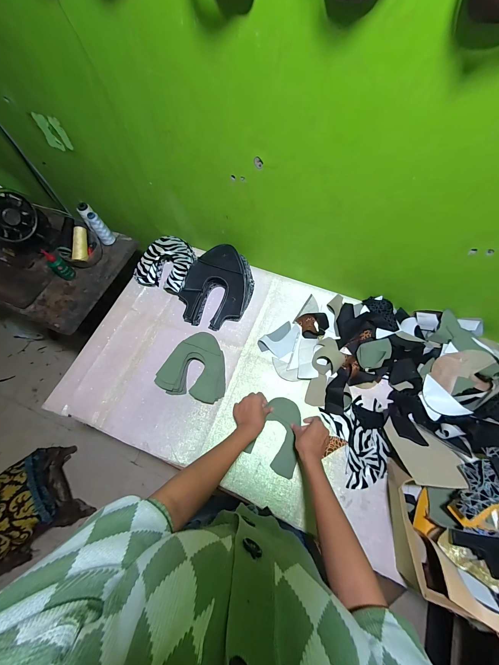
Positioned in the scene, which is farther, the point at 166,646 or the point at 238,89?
the point at 238,89

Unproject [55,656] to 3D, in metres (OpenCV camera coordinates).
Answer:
(-0.113, 0.188, 0.150)

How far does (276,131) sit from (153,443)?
726mm

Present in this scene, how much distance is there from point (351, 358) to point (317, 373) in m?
0.109

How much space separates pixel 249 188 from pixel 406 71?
1.068ft

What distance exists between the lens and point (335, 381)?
657 millimetres

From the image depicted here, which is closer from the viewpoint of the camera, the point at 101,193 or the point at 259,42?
the point at 259,42

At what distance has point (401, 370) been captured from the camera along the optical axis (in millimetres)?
644

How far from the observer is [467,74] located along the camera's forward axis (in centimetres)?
31.5

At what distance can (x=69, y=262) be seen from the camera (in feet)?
2.719

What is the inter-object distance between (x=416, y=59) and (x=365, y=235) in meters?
0.287

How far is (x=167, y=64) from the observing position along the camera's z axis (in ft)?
1.445

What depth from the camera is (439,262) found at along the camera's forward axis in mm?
562

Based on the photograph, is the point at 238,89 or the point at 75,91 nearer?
the point at 238,89

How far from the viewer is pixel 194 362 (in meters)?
0.717

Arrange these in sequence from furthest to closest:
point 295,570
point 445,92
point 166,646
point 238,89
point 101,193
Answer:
point 101,193 > point 238,89 > point 445,92 > point 295,570 > point 166,646

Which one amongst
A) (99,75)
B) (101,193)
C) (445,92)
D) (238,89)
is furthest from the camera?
(101,193)

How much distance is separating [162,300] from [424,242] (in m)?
0.695

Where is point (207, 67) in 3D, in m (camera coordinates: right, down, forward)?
(-0.070, -0.440, 0.423)

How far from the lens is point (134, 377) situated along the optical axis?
713 millimetres

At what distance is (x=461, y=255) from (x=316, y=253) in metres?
0.308

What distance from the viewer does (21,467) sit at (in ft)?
3.317

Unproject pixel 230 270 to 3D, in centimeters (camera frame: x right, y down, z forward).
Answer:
(-5.6, -17.9, 73.4)
